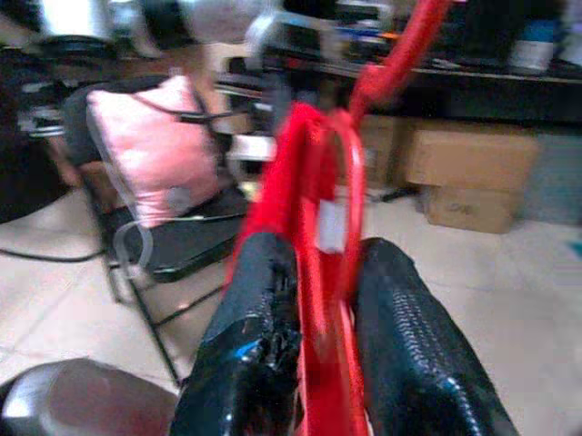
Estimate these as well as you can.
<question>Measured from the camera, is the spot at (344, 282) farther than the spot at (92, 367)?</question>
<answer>no</answer>
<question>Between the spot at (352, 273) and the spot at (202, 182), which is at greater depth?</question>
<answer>spot at (202, 182)</answer>
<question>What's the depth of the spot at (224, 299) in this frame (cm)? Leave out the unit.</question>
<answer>7.1</answer>
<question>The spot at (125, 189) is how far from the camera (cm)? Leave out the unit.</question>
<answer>94.7</answer>
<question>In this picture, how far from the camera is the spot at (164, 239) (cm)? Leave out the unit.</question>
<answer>92.7</answer>
